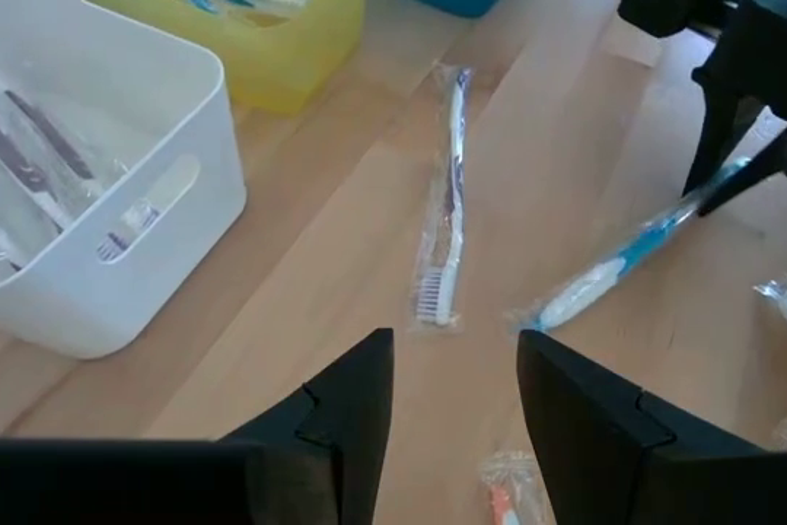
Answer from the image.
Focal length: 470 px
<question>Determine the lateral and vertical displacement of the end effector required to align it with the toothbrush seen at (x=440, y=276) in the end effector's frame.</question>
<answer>You'd move 0.5cm right and 3.3cm down.</answer>
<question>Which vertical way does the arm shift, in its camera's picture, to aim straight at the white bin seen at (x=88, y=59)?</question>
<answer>I'd say up.</answer>
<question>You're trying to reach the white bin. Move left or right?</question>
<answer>My answer: left.</answer>
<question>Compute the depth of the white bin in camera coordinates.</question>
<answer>It's roughly 24.4cm from the lens.</answer>
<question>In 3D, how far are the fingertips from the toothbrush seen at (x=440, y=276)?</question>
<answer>My estimate: 13.6cm.</answer>
